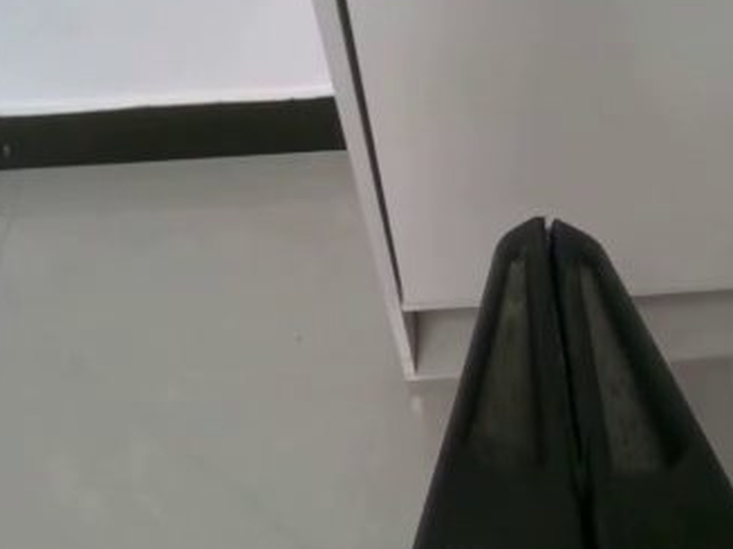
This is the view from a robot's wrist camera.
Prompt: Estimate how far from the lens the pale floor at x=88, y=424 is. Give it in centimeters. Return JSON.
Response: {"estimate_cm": 54.0}

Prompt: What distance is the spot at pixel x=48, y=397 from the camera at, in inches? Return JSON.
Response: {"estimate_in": 21.8}

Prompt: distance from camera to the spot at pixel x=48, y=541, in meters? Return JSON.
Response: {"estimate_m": 0.504}

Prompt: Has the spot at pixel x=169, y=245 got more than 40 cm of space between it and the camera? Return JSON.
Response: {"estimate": true}

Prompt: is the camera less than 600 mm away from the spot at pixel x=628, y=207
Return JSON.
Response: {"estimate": true}

